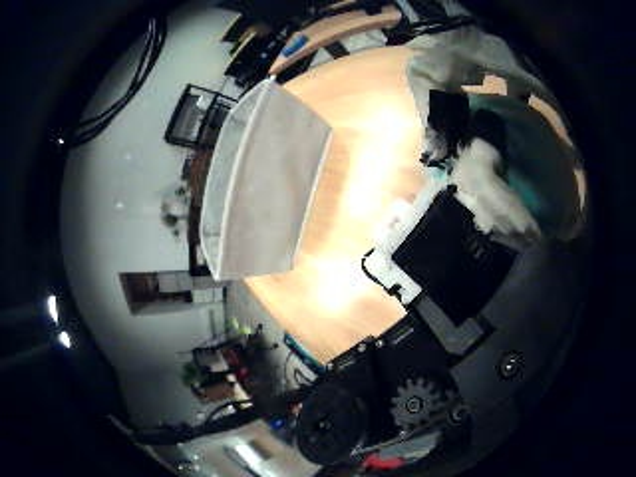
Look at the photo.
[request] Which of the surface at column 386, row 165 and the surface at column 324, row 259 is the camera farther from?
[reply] The surface at column 324, row 259 is deeper.
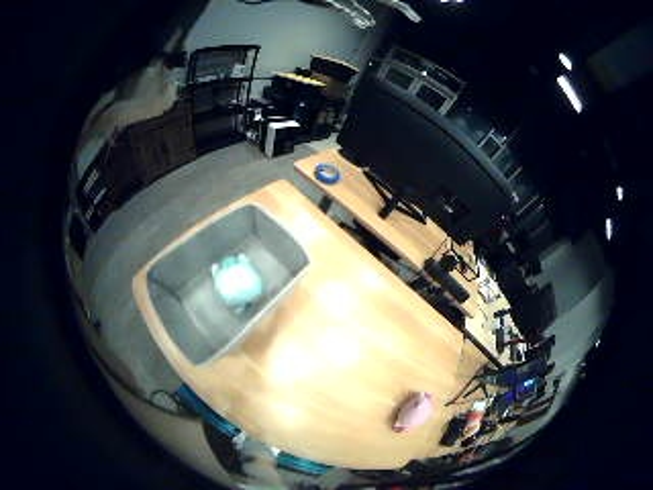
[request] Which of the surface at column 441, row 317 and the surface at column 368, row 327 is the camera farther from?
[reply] The surface at column 441, row 317 is deeper.
